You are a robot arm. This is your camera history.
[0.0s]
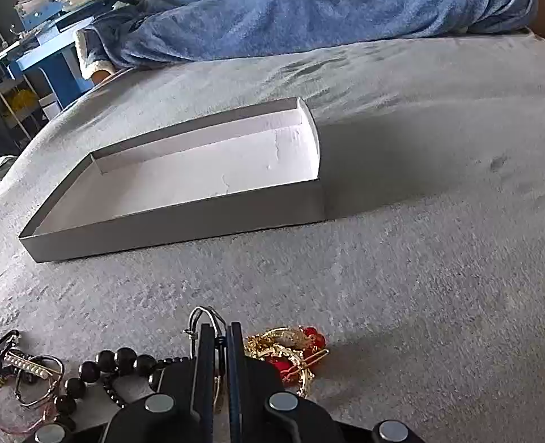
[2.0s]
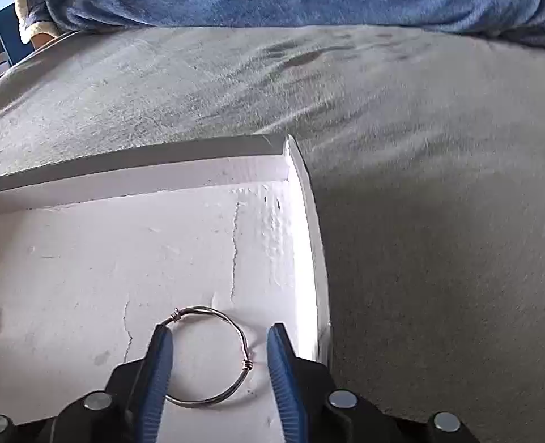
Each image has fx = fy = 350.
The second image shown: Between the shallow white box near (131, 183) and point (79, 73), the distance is 0.432 m.
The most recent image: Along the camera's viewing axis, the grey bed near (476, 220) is 0.200 m out.
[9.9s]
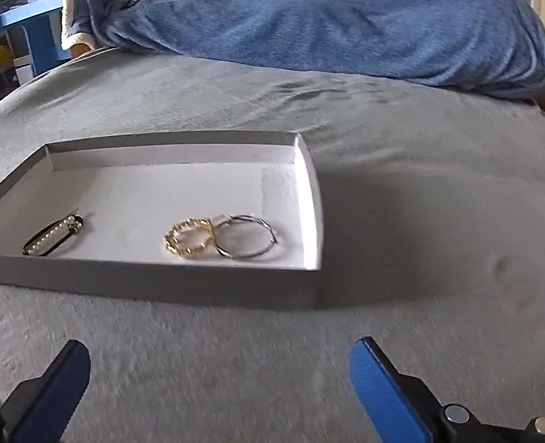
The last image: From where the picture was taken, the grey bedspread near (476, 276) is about 0.246 m away.
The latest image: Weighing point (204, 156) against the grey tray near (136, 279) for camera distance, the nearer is the grey tray near (136, 279).
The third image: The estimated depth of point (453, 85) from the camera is 0.733 m.
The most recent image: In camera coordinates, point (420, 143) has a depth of 0.444 m.
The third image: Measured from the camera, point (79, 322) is 0.196 m away.
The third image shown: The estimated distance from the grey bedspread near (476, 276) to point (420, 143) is 0.250 m.
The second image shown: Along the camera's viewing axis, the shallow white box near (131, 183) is 0.226 m out.
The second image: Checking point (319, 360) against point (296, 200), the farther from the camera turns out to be point (296, 200).
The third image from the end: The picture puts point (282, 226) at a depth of 0.270 m.
